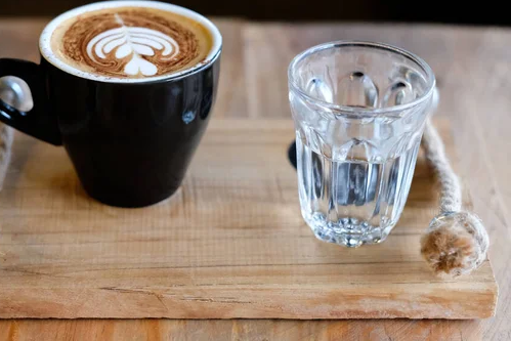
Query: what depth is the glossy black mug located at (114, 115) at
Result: About 53.6 centimeters.
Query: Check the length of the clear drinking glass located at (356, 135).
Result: Roughly 9.9 centimeters at its longest.
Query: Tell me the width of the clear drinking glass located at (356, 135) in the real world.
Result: Maybe 6.0 centimeters.
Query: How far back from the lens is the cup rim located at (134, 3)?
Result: The depth is 59.9 centimeters.
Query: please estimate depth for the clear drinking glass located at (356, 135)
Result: About 53.4 centimeters from the camera.
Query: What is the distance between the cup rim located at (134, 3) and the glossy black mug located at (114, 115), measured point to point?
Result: Estimated: 8.7 centimeters.
